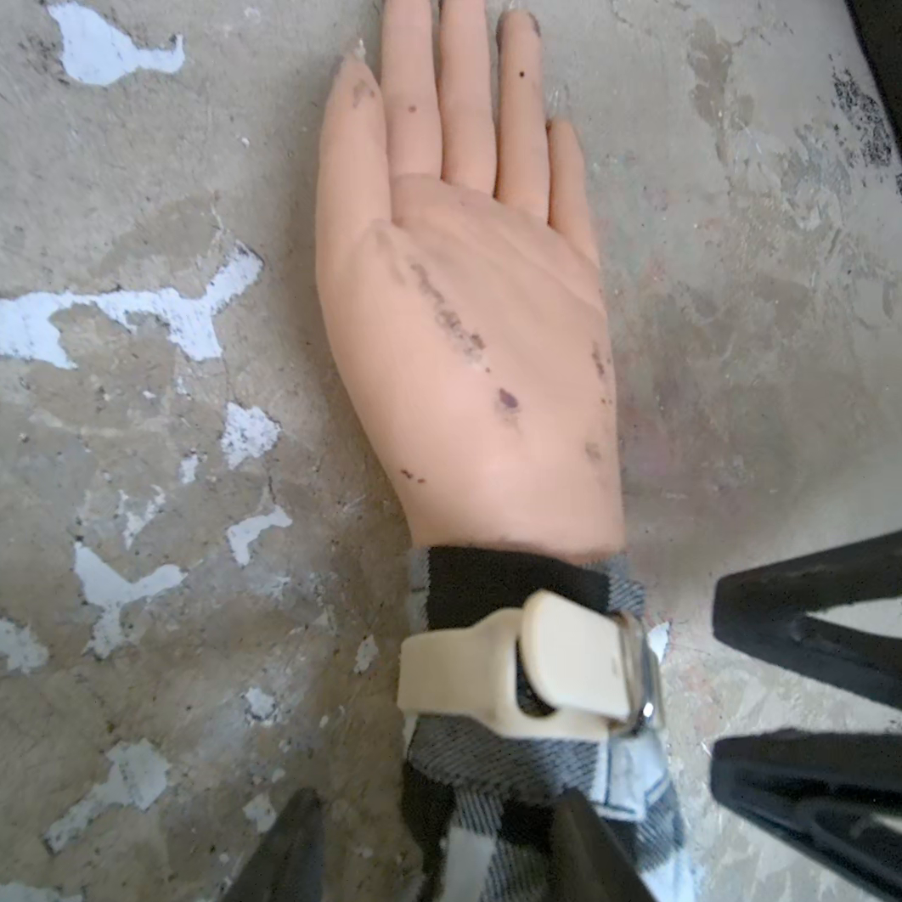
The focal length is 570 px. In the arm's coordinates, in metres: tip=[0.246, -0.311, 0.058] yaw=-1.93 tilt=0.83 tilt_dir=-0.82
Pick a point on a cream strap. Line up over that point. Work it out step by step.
Cream strap: at (587, 663)
Going straight down, the gripper lands at: (433, 819)
Offset right in the image: about 0.024 m
Offset up in the image: about 0.025 m
Image right, in the arm's axes = (cos(yaw), sin(yaw)) = (cos(-1.93), sin(-1.93)) = (-0.352, -0.936)
Image up, in the arm's axes = (-sin(yaw), cos(yaw)) = (0.936, -0.352)
Move = offset right * image right + offset up * image up = 0.024 * (-0.352, -0.936) + 0.025 * (0.936, -0.352) = (0.015, -0.031) m
Goal = tip + move = (0.246, -0.311) + (0.015, -0.031) = (0.261, -0.342) m
Distance to move = sqrt(0.015^2 + (-0.031)^2) = 0.034 m
Lined up to begin with (within 0.02 m)? 0.034 >= 0.02, so no
